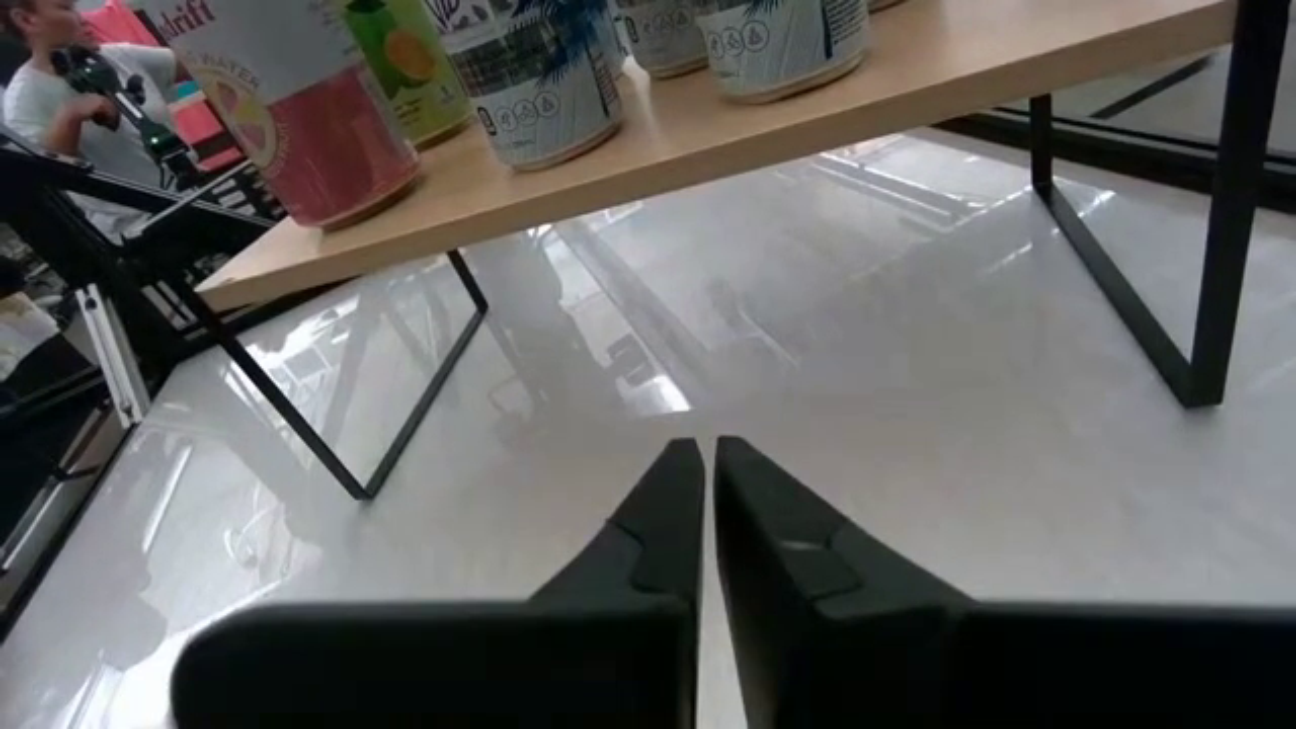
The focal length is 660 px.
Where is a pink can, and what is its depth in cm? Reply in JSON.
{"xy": [268, 51], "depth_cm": 25.2}
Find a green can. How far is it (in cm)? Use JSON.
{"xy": [426, 104], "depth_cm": 35.8}
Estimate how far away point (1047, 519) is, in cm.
23.3
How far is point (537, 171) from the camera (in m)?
0.261
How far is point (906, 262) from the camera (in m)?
0.385
